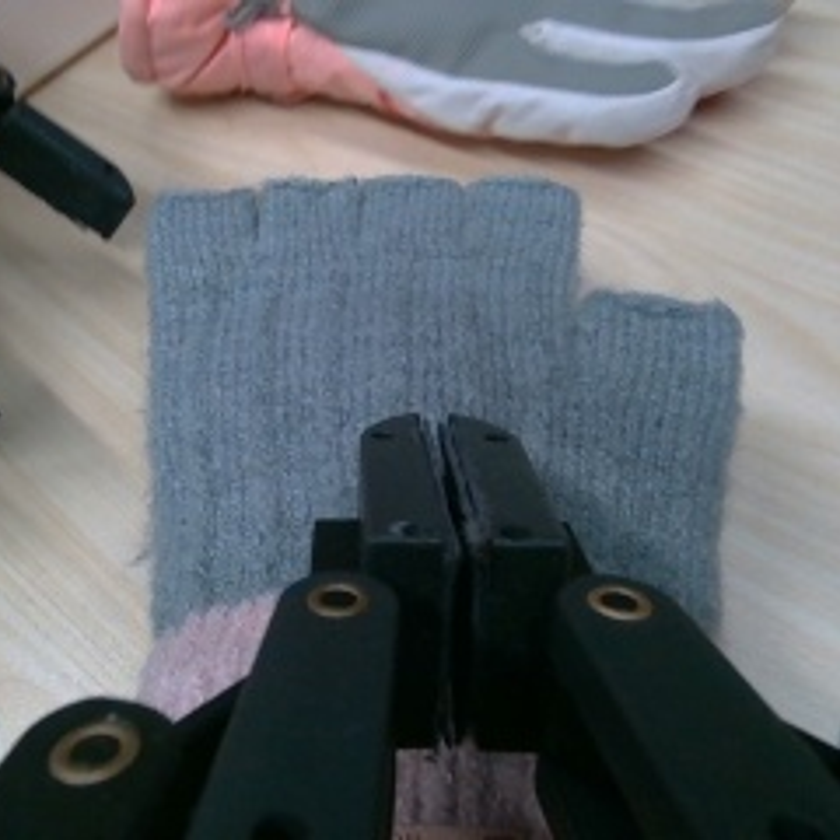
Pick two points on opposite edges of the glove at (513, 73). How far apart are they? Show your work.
Physical size ≈ 20.3 cm
Edges: (127, 73), (757, 73)
Size in the image = 757 - 127 = 630 px
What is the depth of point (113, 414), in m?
0.212
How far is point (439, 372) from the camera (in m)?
0.140
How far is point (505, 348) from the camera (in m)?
0.143
